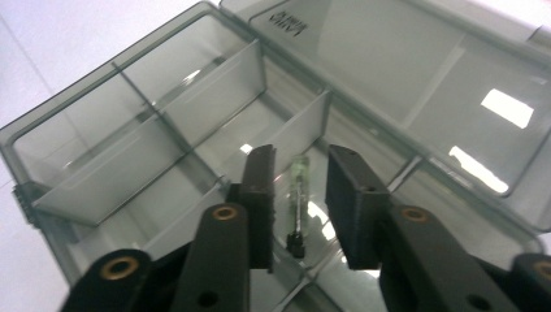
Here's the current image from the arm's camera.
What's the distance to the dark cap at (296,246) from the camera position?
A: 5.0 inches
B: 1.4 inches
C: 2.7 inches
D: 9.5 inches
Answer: A: 5.0 inches
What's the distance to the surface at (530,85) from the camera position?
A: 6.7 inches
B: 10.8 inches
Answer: A: 6.7 inches
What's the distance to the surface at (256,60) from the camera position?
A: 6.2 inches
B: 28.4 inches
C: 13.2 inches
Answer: A: 6.2 inches
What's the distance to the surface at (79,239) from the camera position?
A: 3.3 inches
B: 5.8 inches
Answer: B: 5.8 inches
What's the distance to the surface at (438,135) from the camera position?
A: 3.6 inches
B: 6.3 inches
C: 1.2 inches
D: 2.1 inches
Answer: B: 6.3 inches
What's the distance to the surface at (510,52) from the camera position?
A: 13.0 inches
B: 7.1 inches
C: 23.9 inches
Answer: B: 7.1 inches
